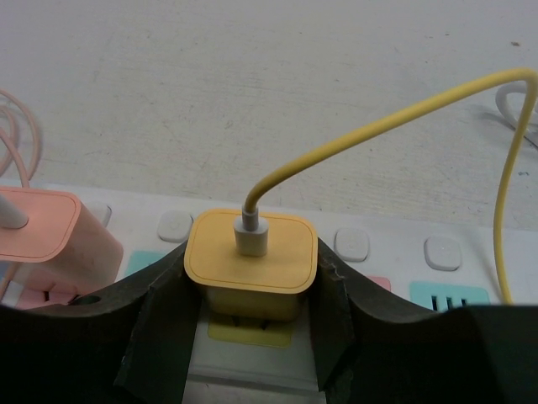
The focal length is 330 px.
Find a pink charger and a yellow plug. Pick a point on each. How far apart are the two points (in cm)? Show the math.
Pink charger: pixel (70, 250), depth: about 10.7 cm
Yellow plug: pixel (264, 286), depth: about 9.9 cm
Gap in the image plane: about 6.4 cm
Depth gap = 10.7 - 9.9 = 0.8 cm
Distance = sqrt(gap in the image plane^2 + depth gap^2) = sqrt(6.4^2 + 0.8^2) = 6.4 cm
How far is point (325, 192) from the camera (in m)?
0.20
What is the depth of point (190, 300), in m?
0.12
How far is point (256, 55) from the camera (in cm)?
26.2
